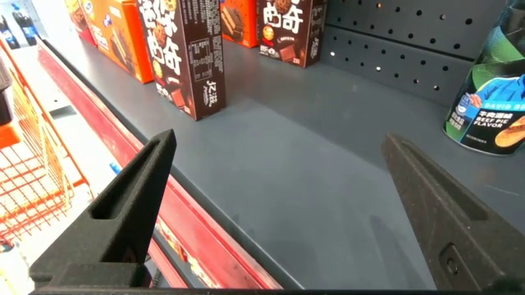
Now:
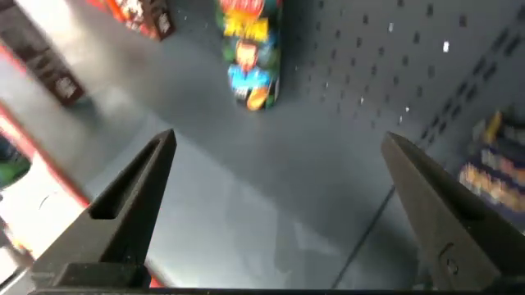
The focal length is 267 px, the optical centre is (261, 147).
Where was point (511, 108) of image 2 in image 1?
out of view
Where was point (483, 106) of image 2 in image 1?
out of view
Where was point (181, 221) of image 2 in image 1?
hidden
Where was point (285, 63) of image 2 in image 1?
hidden
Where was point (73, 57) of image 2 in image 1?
hidden
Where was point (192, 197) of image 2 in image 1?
hidden
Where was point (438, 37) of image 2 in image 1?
out of view
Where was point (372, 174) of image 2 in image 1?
out of view
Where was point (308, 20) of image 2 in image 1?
out of view
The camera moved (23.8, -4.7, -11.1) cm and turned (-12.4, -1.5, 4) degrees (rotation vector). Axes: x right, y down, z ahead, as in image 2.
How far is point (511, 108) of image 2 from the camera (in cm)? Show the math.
In image 1: out of view, so can't triangulate
Depth by eye ≈ 26.6 cm
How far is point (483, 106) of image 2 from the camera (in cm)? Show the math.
In image 1: out of view, so can't triangulate
Depth by eye ≈ 27.9 cm
